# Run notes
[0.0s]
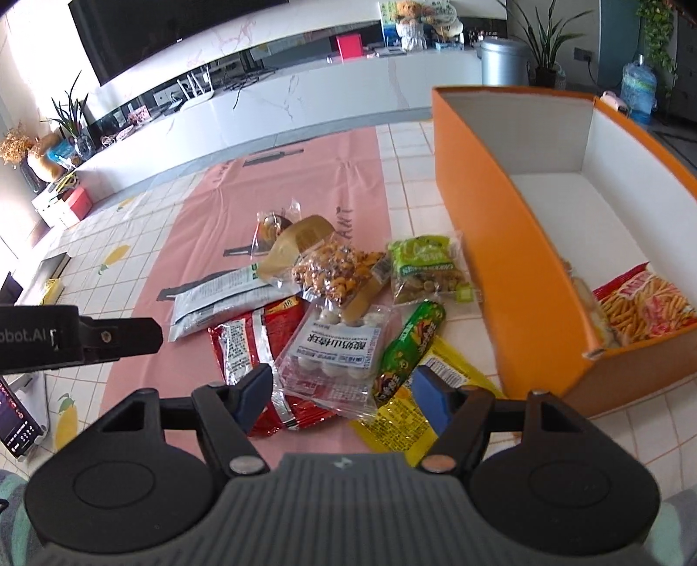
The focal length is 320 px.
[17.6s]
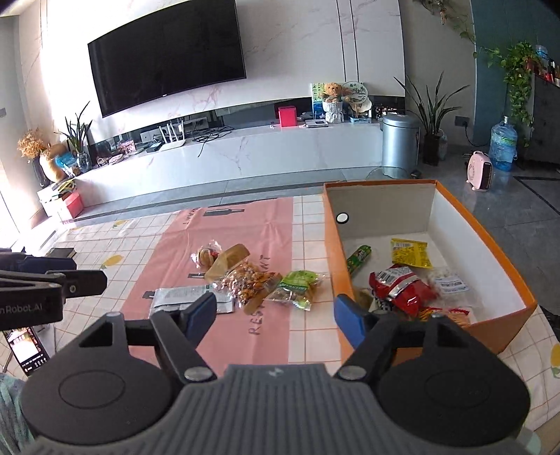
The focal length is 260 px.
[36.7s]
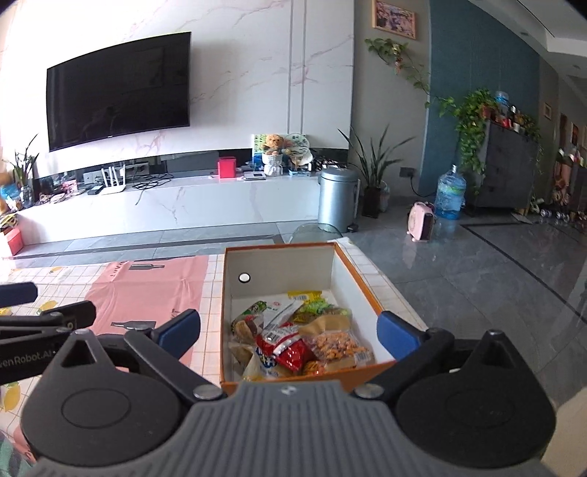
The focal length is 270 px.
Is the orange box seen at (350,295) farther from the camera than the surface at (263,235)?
nope

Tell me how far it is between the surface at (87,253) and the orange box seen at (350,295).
roughly 176.3cm

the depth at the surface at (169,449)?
roughly 3.6cm

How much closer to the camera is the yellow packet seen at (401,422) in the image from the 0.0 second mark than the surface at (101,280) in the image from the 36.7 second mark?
37.3cm

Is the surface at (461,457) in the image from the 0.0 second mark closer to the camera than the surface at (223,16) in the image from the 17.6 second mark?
yep

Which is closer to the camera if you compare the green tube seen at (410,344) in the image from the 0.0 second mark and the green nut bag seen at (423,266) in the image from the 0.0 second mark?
the green tube

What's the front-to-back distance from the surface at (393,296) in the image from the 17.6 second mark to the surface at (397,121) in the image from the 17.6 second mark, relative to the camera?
roughly 108.8cm

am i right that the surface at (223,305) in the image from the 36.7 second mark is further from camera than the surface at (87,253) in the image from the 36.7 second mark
nope

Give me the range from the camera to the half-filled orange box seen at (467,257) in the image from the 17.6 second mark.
roughly 32.1cm

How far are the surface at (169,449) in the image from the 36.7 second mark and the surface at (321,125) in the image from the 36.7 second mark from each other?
roughly 214.0cm

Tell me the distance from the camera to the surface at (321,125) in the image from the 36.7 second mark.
roughly 193.1cm

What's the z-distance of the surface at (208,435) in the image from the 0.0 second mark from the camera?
roughly 6.6cm

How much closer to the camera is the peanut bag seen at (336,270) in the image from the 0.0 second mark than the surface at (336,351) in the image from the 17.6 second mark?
4.4cm

